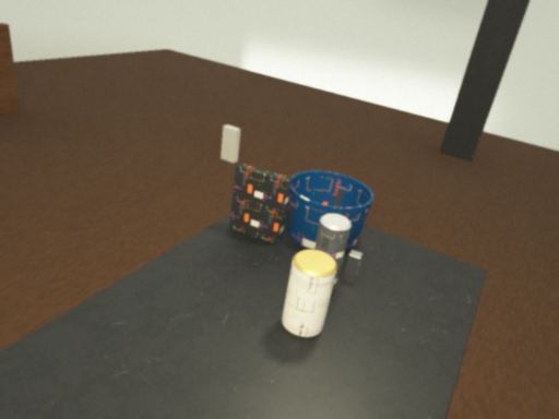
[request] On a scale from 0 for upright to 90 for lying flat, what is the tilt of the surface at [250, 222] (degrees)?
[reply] 0°.
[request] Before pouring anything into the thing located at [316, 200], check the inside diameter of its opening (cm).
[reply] 16.8 cm.
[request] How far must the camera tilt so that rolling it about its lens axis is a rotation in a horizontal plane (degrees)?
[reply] 63°.
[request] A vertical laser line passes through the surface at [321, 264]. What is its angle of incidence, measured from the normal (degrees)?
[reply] 0°.
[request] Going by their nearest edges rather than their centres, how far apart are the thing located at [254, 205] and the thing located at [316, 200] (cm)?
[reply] 1.5 cm.
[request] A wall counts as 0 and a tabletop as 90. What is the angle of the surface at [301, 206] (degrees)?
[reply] 3°.
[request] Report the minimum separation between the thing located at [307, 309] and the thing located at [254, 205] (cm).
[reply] 19.8 cm.
